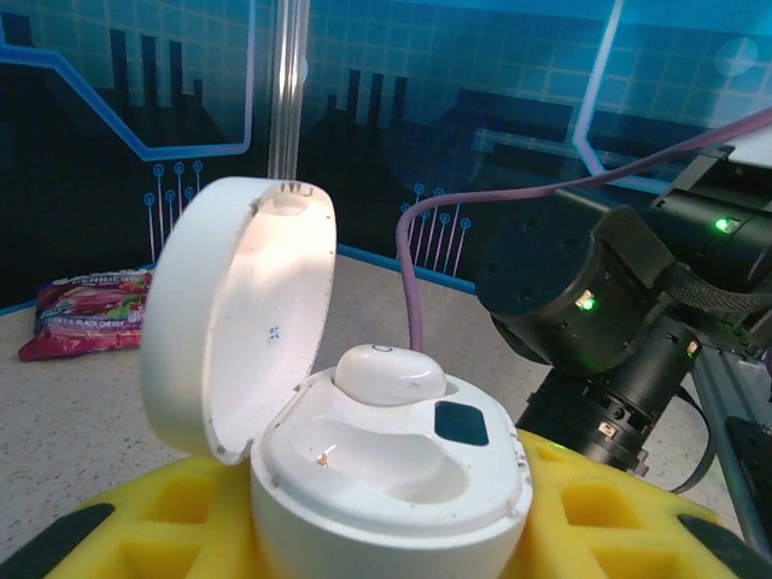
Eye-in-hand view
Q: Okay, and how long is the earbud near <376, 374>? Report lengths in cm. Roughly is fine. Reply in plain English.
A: The actual length of the earbud near <376, 374> is close to 2 centimeters.
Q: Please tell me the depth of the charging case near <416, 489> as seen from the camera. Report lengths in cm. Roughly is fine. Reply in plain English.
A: The charging case near <416, 489> lies at roughly 6 centimeters from the camera.
